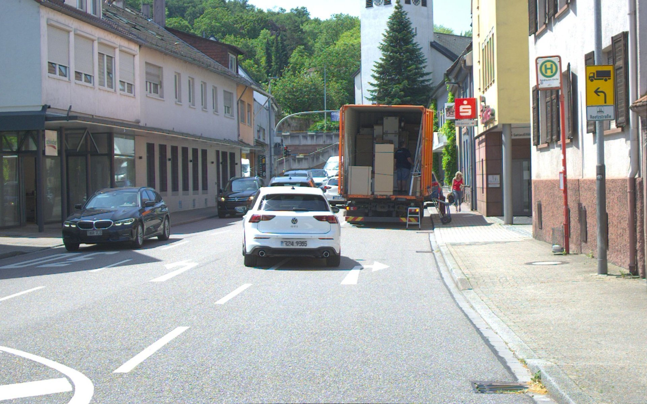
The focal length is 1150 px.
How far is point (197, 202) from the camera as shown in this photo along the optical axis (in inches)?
2070

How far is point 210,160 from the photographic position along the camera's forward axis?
55.2 metres

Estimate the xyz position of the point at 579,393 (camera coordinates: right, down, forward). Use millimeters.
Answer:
(1809, 1359, 8079)

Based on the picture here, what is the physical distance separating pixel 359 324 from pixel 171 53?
36.6 m

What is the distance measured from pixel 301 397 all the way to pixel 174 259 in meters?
14.9

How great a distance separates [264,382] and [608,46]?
12.4 metres

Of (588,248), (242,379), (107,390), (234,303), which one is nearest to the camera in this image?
(107,390)

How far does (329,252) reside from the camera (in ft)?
65.8

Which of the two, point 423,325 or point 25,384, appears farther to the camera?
point 423,325

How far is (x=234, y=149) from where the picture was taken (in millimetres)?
60360

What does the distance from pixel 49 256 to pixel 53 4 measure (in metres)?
11.1

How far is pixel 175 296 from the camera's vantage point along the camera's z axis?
1568cm

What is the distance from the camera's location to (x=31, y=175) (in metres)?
37.9

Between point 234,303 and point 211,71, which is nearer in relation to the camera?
point 234,303

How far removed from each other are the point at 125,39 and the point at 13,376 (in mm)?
33752

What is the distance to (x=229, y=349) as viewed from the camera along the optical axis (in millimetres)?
10559

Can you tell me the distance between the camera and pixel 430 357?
10.2 m

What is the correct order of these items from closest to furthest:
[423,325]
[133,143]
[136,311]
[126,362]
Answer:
[126,362] → [423,325] → [136,311] → [133,143]

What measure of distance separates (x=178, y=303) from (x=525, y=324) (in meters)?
4.61

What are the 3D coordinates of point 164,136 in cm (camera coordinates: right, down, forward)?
(-642, -249, 4736)

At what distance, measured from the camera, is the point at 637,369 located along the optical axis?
30.4ft

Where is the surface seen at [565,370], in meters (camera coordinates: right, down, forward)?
(1.87, 1.32, 8.86)
